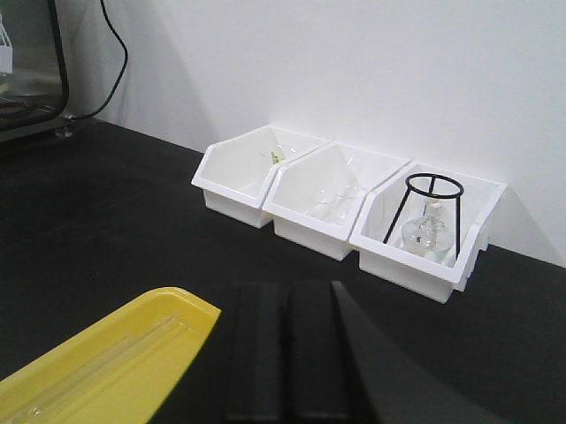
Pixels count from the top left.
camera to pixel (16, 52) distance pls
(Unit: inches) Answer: 39
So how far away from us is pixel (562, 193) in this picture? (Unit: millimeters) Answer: 660
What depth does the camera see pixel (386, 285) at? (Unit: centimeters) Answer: 62
